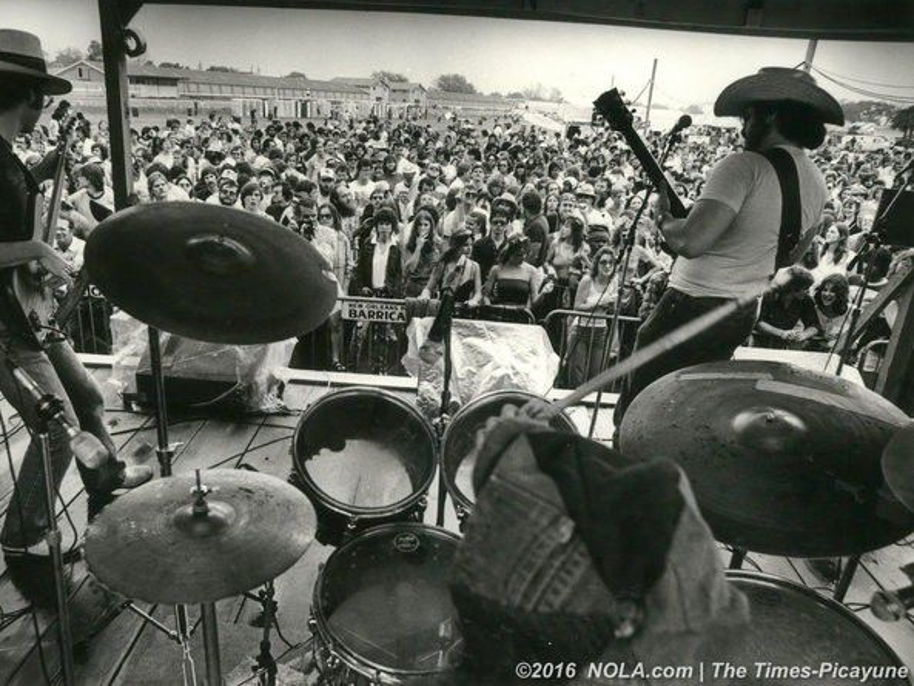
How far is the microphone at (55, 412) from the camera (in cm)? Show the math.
Edges: (19, 367), (101, 467)
True span across the line of sight ≈ 33.1 cm
Span in pixels = √((101 - 19)² + (467 - 367)²) = 129 px
Focal length ≈ 600 px
Depth = focal length × true span / span in pixels = 600 × 33.1 / 129 = 154.0 cm
